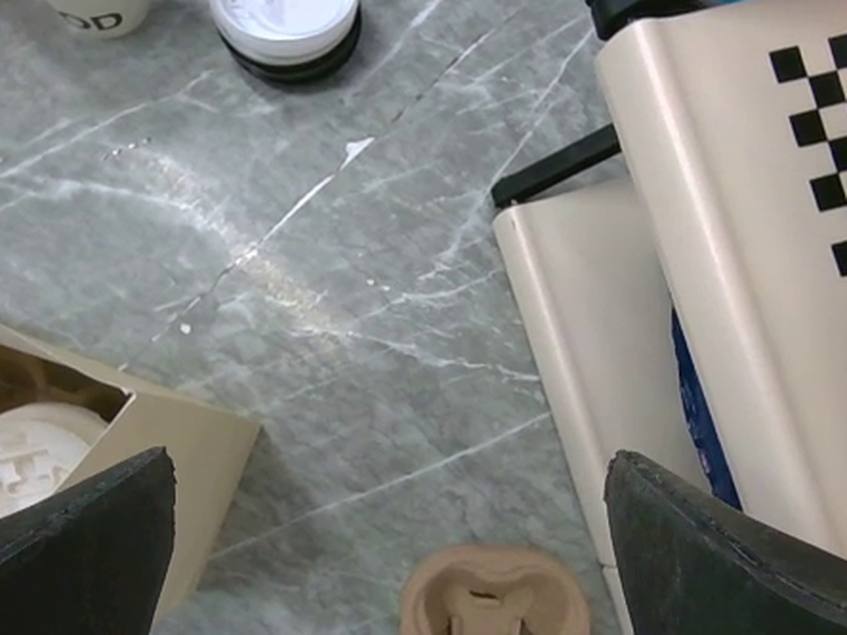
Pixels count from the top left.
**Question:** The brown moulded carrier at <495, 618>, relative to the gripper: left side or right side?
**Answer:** Right

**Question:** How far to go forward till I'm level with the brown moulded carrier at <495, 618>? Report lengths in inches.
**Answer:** Approximately 3.7 in

